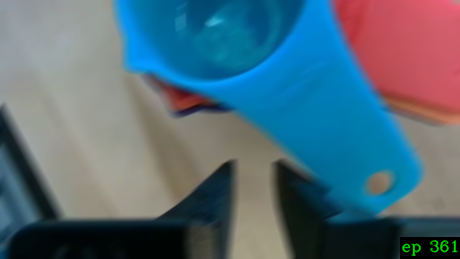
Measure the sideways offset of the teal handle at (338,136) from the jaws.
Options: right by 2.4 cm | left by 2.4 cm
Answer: right by 2.4 cm
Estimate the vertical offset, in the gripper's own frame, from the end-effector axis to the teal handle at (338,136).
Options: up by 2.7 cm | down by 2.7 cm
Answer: up by 2.7 cm
